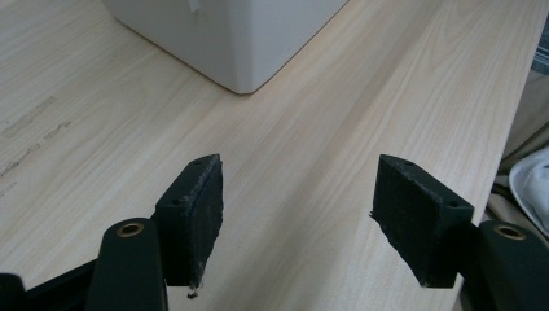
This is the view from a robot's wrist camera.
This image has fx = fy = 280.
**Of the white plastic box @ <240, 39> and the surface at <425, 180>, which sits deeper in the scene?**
I think the white plastic box @ <240, 39>.

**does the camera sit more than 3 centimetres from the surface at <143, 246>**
yep

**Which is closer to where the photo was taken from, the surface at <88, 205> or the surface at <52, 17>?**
It's the surface at <88, 205>.

